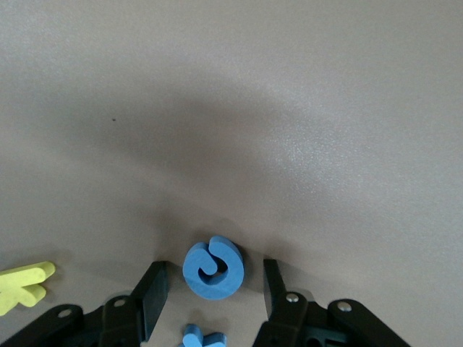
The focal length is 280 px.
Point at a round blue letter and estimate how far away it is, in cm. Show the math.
Location: (194, 280)
Endpoints: (185, 281), (242, 257)
Size in the image = sqrt((242 - 185)^2 + (281 - 257)^2) = 62 px
Physical size: about 3.2 cm
Distance = focal length * physical size / size in the image = 280 * 3.2 / 62 = 14.5 cm
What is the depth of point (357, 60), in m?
0.14
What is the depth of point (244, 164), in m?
0.14
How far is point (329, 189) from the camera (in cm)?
14.5
